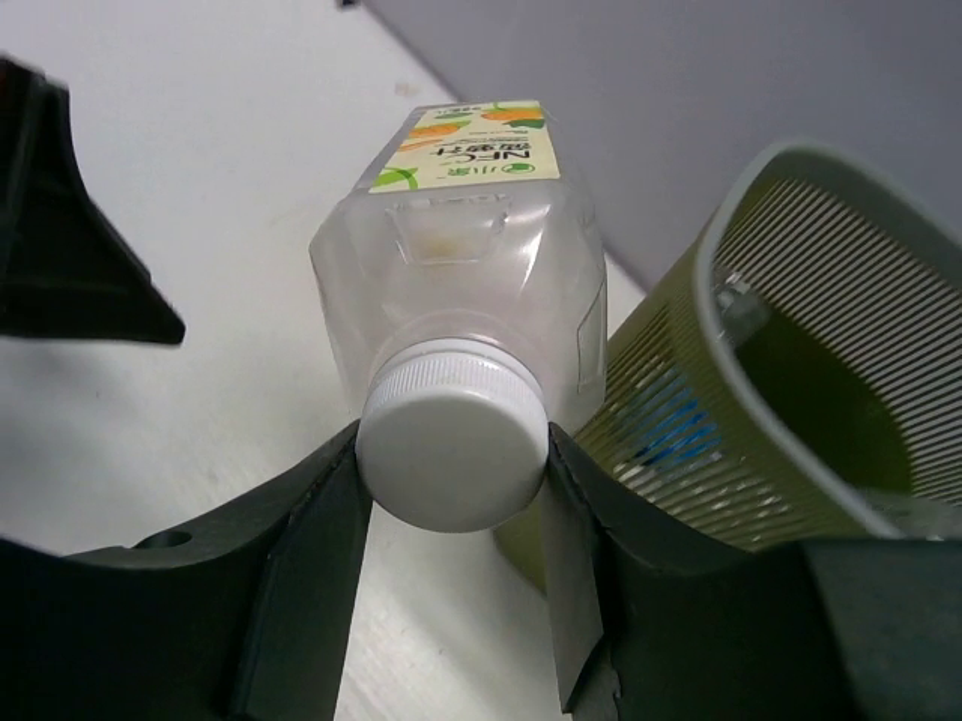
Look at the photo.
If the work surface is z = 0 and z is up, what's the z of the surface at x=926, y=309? 258 millimeters
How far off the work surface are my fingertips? 321 millimeters
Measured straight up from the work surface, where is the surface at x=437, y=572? 0 millimeters
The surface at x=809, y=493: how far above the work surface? 291 millimeters
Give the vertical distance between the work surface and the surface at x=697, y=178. 138 millimeters
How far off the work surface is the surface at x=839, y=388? 182 millimeters
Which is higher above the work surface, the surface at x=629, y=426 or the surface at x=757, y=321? the surface at x=629, y=426
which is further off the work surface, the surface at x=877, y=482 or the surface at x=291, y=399 the surface at x=877, y=482
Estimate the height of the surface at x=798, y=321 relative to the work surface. 201 millimeters
